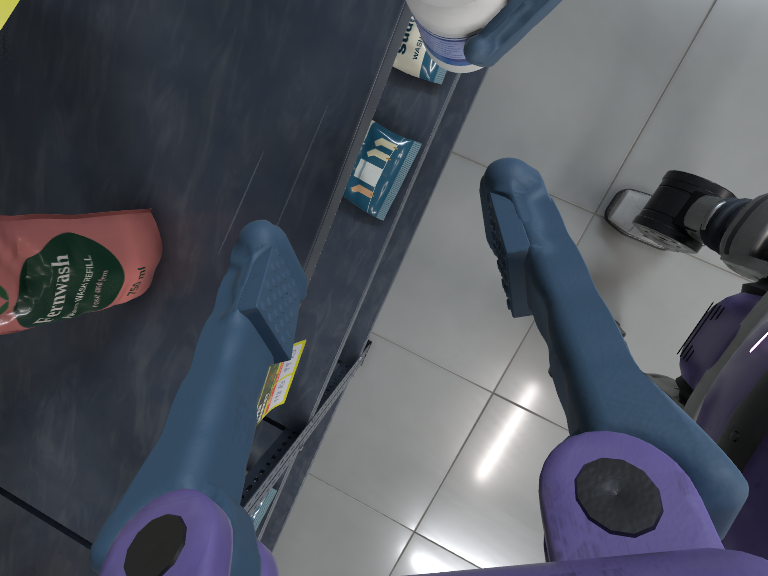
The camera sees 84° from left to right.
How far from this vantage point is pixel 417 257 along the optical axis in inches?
50.92

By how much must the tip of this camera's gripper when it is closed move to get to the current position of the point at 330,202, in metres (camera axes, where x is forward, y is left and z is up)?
(0.256, 0.050, 0.061)

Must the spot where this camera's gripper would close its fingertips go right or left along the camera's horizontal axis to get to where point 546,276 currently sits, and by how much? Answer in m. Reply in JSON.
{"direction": "right", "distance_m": 0.033}

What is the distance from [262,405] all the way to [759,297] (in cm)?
66.3

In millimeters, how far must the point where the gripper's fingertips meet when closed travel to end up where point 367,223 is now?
651

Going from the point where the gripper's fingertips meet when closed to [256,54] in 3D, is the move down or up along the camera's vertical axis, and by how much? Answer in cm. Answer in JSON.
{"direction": "up", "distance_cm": 19.0}

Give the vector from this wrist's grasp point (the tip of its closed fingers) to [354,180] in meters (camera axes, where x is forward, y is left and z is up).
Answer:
(0.600, 0.052, 0.169)

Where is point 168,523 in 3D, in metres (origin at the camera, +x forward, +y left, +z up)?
(0.064, 0.033, -0.036)

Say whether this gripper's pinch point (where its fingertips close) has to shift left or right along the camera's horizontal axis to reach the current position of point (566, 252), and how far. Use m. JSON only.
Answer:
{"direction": "right", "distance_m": 0.038}

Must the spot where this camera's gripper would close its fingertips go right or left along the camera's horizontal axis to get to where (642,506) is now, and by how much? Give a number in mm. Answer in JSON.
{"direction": "right", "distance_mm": 29}

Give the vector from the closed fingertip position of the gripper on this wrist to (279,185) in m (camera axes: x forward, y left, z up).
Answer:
(0.262, 0.098, 0.078)

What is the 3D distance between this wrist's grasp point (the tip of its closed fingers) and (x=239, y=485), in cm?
8.1

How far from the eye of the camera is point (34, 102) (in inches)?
17.21

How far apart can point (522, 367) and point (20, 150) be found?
4.026 feet

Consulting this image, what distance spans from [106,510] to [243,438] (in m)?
0.600

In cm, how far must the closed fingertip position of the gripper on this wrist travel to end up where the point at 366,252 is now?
65.6

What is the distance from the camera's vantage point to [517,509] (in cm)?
138.9

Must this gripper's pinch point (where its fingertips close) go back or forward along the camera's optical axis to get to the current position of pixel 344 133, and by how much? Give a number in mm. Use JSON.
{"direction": "forward", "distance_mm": 239}

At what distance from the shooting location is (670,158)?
1.093 m

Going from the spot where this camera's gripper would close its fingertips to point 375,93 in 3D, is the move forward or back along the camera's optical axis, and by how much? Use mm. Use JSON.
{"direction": "forward", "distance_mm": 237}
